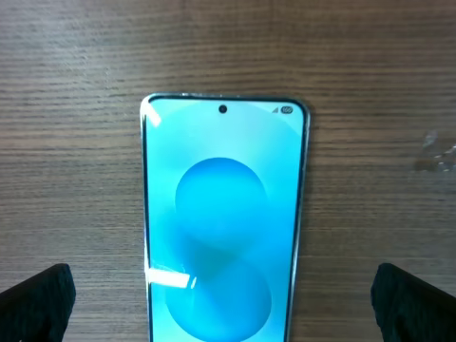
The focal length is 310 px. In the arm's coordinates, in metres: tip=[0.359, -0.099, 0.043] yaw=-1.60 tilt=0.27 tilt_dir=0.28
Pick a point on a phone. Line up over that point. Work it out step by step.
Phone: at (226, 142)
Going straight down, the gripper lands at: (233, 220)
Offset right in the image ≈ -0.003 m
Offset up in the image ≈ 0.038 m
Image right, in the arm's axes = (cos(yaw), sin(yaw)) = (cos(-1.60), sin(-1.60)) = (-0.029, -1.000)
Image up, in the arm's axes = (-sin(yaw), cos(yaw)) = (1.000, -0.029)
Move = offset right * image right + offset up * image up = -0.003 * (-0.029, -1.000) + 0.038 * (1.000, -0.029) = (0.038, 0.002) m
Target = tip + move = (0.359, -0.099) + (0.038, 0.002) = (0.397, -0.097) m
Distance to move = sqrt(0.038^2 + 0.002^2) = 0.038 m
Lined up to begin with (within 0.02 m)? 0.038 >= 0.02, so no
